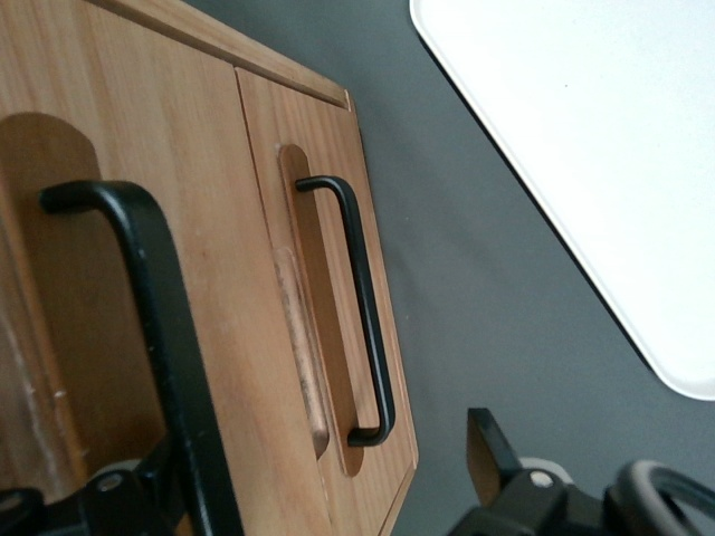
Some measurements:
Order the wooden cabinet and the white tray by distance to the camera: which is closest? The wooden cabinet sits closer.
